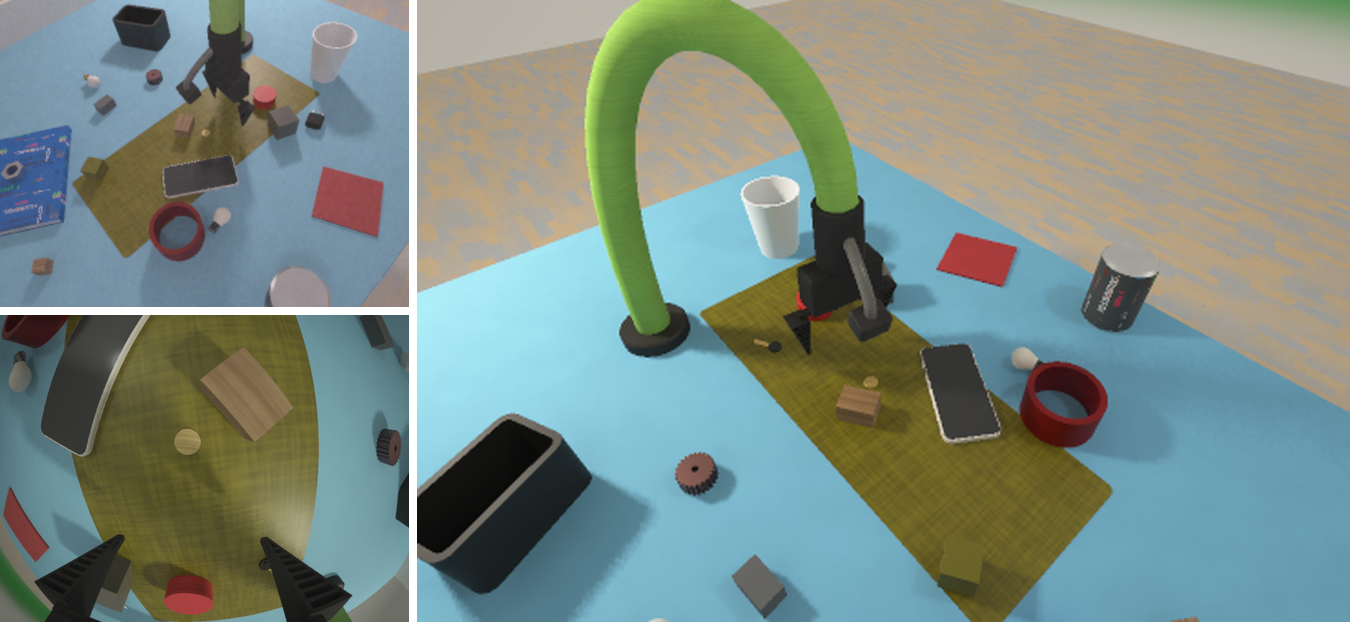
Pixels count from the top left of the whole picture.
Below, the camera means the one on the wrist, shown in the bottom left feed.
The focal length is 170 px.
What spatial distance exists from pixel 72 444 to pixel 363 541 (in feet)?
1.24

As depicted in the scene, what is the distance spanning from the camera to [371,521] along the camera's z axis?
0.15 meters

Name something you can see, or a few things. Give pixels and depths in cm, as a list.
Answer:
- gear (387, 446): 10.2 cm
- coin (187, 442): 11.7 cm
- block (245, 395): 8.5 cm
- cylinder (188, 594): 13.0 cm
- tile (27, 527): 14.0 cm
- key (265, 565): 14.9 cm

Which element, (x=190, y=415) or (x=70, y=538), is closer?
(x=190, y=415)

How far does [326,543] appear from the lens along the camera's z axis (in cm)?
15.0

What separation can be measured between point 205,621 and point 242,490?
0.23m

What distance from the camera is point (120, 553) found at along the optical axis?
14.6 cm

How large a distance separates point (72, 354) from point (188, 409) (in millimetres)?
118

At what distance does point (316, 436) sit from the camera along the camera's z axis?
0.387 ft

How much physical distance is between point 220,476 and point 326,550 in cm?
17.2

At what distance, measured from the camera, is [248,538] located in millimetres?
141

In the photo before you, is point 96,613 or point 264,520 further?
point 96,613

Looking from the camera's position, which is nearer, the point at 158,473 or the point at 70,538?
the point at 158,473

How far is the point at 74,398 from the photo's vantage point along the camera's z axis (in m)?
0.10

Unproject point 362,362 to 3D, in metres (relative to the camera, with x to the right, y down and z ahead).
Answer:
(0.170, -0.114, 0.096)

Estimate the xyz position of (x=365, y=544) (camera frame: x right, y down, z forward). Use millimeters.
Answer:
(256, 120, 160)

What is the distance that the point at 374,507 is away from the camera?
14.2cm

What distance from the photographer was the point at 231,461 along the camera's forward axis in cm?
12.3
